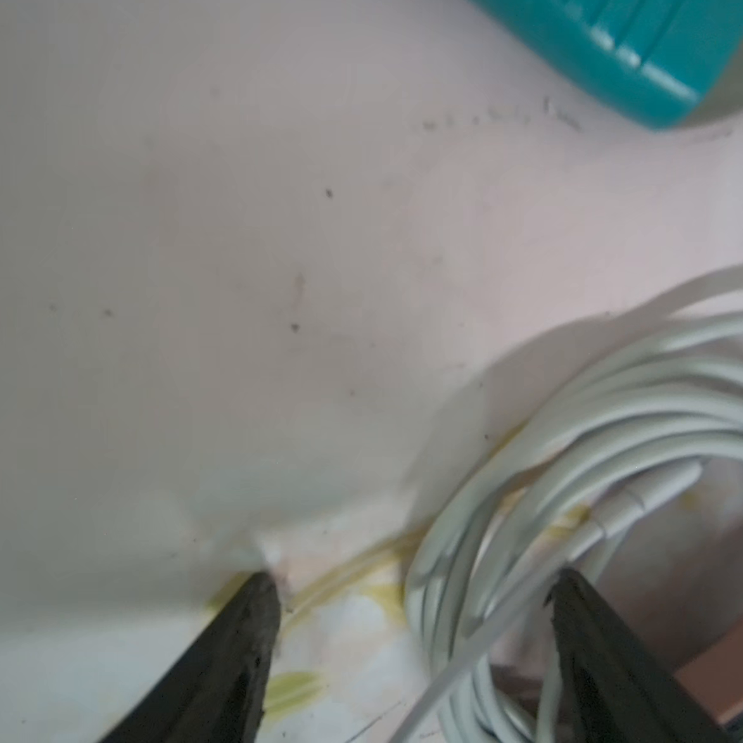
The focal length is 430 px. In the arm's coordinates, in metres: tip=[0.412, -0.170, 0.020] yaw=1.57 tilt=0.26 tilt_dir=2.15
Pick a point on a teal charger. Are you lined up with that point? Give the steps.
Teal charger: pixel (644, 42)
Where the gripper would land: (411, 578)
Gap right in the picture ≈ 0.033 m
Gap up in the picture ≈ 0.099 m
Picture right, in the arm's axes = (cos(yaw), sin(yaw)) = (cos(1.57), sin(1.57)) = (0.001, 1.000)
Picture up, in the arm's axes = (-sin(yaw), cos(yaw)) = (-1.000, 0.001)
Move = gap right · picture right + gap up · picture up = 0.033 · (0.001, 1.000) + 0.099 · (-1.000, 0.001) = (-0.099, 0.033) m
Target = tip + move = (0.412, -0.170) + (-0.099, 0.033) = (0.313, -0.137) m
Distance to move = √((-0.099)² + 0.033²) = 0.104 m
Lined up (within 0.02 m)? 0.104 ≥ 0.02, so no
